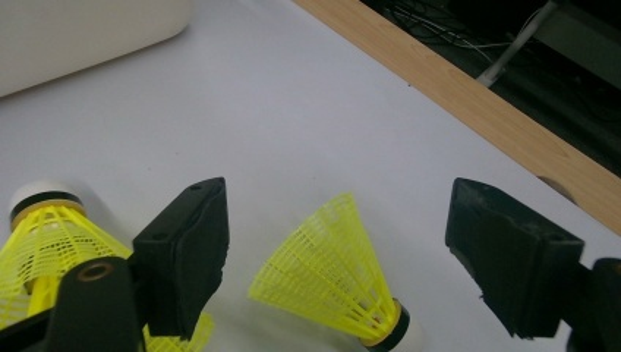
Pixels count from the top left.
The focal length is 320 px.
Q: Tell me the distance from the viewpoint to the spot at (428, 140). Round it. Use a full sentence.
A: The distance between the lens and the spot at (428, 140) is 24 cm.
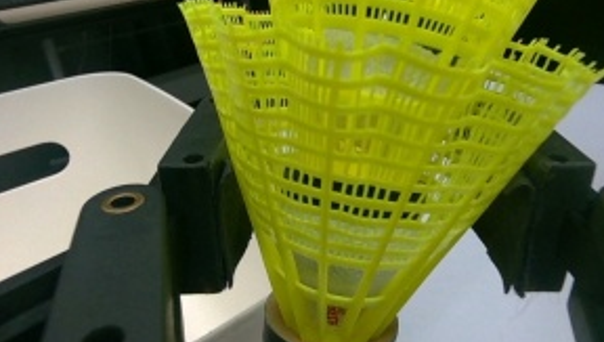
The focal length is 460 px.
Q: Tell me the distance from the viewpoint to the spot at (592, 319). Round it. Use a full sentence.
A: The distance between the lens and the spot at (592, 319) is 8 cm.
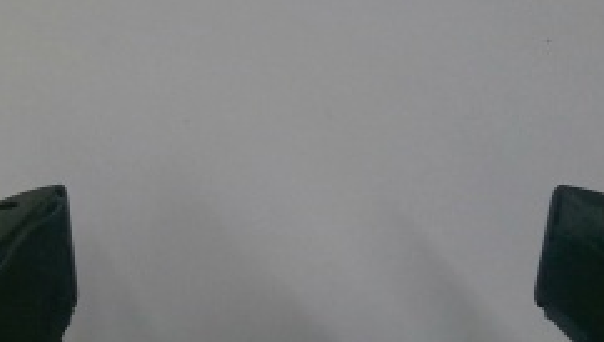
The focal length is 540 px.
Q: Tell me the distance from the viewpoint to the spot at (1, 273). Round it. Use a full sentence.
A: The distance between the lens and the spot at (1, 273) is 6 cm.
